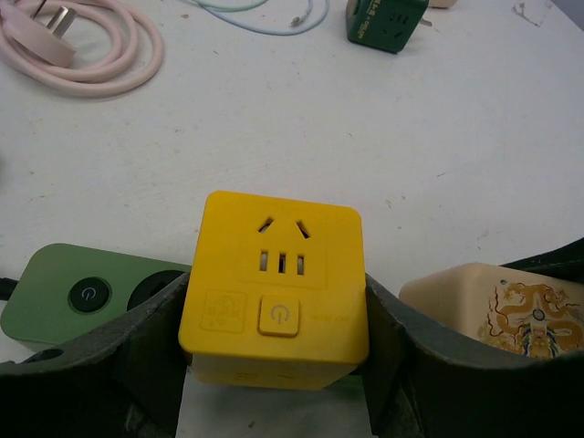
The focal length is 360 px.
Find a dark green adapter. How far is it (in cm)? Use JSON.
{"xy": [381, 25], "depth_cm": 32.4}
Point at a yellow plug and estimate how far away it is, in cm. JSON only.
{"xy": [275, 314], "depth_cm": 10.7}
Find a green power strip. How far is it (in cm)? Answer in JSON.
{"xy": [74, 287], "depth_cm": 15.8}
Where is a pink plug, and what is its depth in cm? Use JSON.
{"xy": [41, 40], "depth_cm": 21.8}
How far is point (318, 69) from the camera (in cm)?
31.2
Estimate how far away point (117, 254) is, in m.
0.170
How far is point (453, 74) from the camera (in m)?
0.363
